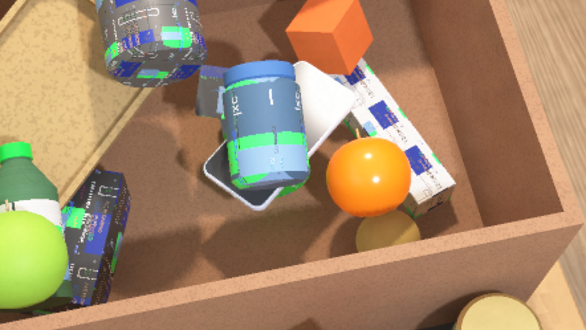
the block at <330, 33> depth value (millimetres)	1006
the point at <464, 8> ↔ the block at <330, 33> distance (millimetres)	128
the point at <369, 247> distance from viewpoint (millimetres)	977
the point at <464, 8> range from camera (millimetres)	967
the point at <25, 51> compared to the point at <224, 4>, nearer	point at <25, 51>
the point at <353, 28> camera depth (millimetres)	1034
lens-to-point at <133, 261> distance (millimetres)	1019
